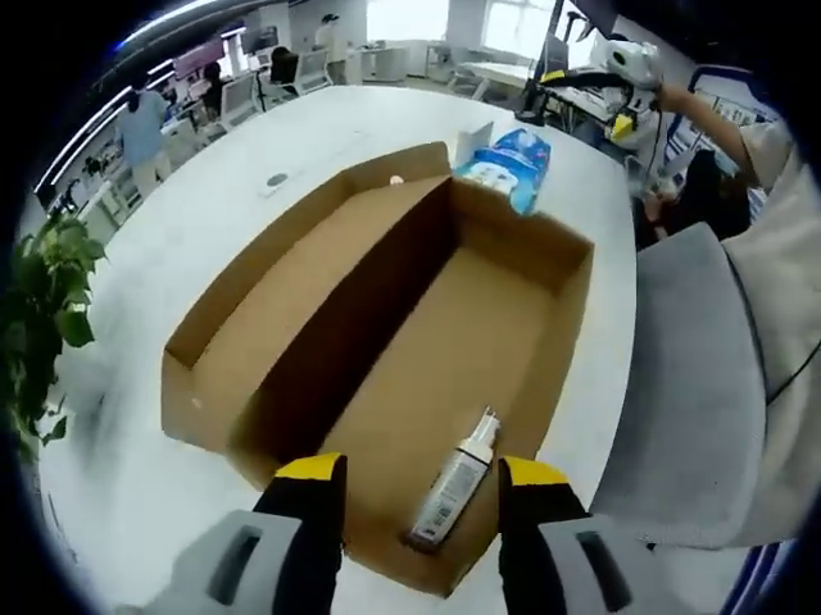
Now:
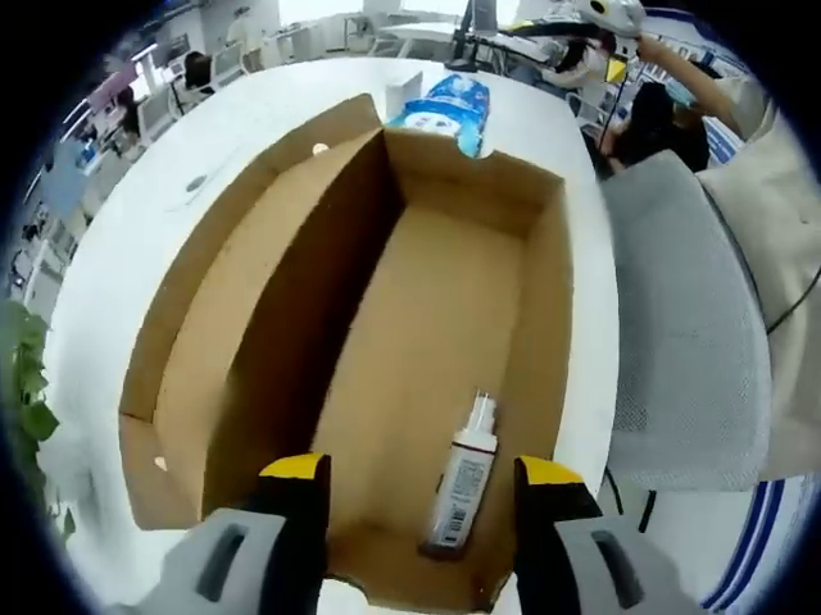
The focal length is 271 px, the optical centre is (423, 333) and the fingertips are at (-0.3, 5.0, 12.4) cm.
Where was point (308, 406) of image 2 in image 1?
[337, 398]
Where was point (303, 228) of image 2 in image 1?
[375, 248]
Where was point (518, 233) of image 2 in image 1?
[550, 289]
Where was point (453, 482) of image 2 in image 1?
[447, 480]
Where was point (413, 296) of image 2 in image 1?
[449, 325]
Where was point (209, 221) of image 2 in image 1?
[288, 218]
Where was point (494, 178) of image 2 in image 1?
[536, 236]
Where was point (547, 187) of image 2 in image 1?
[579, 251]
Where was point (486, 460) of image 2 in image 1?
[480, 469]
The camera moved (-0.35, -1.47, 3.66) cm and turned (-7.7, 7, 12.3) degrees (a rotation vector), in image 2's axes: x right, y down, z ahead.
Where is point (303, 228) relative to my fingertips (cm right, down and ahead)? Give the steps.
Match in image 1: (375, 248)
Lens distortion: too large to triangulate
Depth: about 13.3 cm
Right of the camera: about -6.7 cm
Down from the camera: about -5.9 cm
Offset = (right, down, depth) - fingertips = (-6.7, -5.9, 13.3) - (-0.3, 5.0, 12.4) = (-6.4, -10.9, 0.9) cm
Between the fingers? no
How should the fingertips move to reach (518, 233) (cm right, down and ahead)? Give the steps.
Match in image 1: (550, 289)
Lens distortion: too large to triangulate
Depth: about 24.2 cm
Right of the camera: about 9.4 cm
Down from the camera: about -9.8 cm
Offset = (right, down, depth) - fingertips = (9.4, -9.8, 24.2) - (-0.3, 5.0, 12.4) = (9.7, -14.8, 11.8) cm
Between the fingers? no
